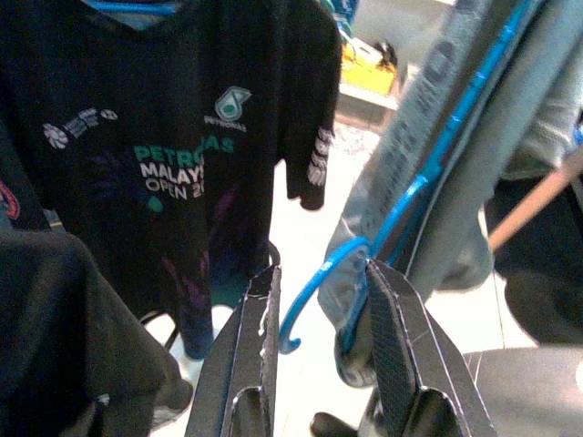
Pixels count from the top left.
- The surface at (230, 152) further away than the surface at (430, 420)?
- Yes.
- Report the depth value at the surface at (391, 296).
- Approximately 8.8 cm.
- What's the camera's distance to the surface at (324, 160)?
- Approximately 48.2 cm.
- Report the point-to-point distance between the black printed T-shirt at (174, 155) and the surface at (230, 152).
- Approximately 7.5 cm.
